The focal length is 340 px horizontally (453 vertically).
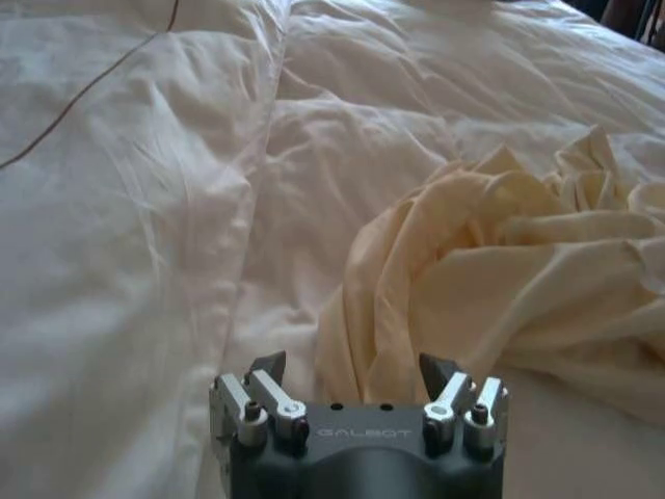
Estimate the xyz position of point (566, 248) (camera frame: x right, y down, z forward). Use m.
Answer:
(0.175, -0.002, 0.258)

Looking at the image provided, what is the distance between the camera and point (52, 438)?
0.447ft

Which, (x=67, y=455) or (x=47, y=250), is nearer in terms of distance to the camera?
(x=67, y=455)

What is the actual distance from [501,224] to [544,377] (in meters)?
0.096

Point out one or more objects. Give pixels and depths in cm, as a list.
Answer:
- clothes [499, 282]: 24.9 cm

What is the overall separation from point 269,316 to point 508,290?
0.180 metres

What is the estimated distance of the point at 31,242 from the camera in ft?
0.596

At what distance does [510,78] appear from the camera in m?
0.665

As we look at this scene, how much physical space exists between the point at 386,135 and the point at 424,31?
18.22 inches

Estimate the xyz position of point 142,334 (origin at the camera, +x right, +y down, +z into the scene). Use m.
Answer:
(-0.110, 0.035, 0.189)

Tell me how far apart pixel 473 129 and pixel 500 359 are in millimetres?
355

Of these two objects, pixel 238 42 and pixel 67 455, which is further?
pixel 238 42

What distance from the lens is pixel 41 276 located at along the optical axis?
17.2cm

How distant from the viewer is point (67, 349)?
156 millimetres

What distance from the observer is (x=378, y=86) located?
1.857 feet

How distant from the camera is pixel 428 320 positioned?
0.801 ft

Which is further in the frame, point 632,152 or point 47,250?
point 632,152

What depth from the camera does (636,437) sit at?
0.735 ft
